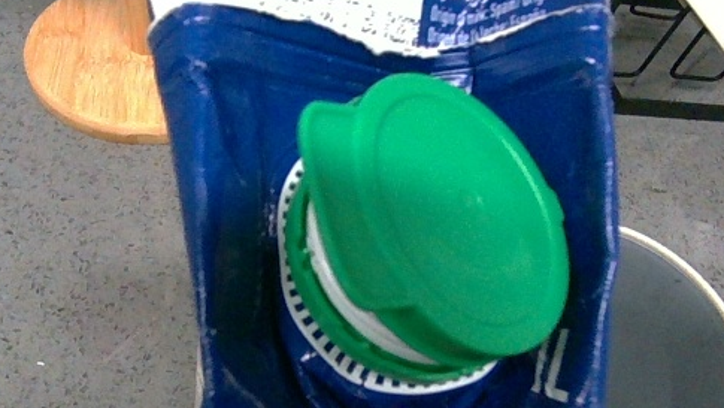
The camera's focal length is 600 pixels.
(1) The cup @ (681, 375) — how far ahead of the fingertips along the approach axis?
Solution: 7.0 cm
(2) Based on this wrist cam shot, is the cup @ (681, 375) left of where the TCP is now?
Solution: no
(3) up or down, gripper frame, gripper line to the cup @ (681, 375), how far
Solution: 6.3 cm down
